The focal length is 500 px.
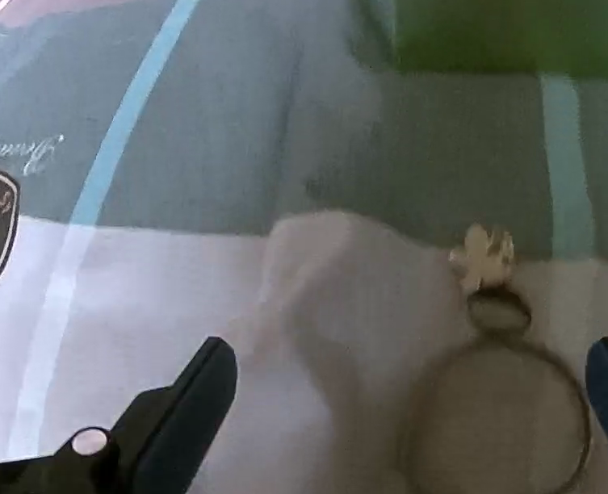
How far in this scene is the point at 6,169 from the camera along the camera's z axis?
0.22m

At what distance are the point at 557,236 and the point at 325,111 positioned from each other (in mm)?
105

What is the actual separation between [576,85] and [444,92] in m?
0.06

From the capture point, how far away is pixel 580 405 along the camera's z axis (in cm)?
13.1

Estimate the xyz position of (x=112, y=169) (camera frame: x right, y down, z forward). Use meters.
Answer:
(-0.086, -0.032, 0.208)

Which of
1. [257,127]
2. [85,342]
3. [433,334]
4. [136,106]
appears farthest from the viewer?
[136,106]

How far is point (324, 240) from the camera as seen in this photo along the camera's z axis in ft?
0.57

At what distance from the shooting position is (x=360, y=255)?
0.17 m

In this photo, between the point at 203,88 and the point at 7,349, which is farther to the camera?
the point at 203,88

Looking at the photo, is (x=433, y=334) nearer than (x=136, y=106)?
Yes

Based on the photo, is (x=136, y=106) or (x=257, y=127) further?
(x=136, y=106)

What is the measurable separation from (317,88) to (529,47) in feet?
0.30

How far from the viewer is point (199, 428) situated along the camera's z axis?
0.10 metres

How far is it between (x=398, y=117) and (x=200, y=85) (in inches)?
3.73

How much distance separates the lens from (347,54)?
0.21m

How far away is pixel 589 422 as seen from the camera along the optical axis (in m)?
0.13

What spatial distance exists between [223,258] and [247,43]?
115 mm

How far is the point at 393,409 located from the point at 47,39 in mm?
295

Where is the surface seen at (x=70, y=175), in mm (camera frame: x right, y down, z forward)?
(-110, -30, 212)

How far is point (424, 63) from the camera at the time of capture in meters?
0.20

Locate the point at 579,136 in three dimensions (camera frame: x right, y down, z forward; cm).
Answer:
(10.9, -4.4, 17.3)

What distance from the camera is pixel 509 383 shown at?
140 mm

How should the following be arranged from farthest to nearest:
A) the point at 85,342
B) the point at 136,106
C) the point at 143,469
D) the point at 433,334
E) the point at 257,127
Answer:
the point at 136,106 → the point at 257,127 → the point at 85,342 → the point at 433,334 → the point at 143,469
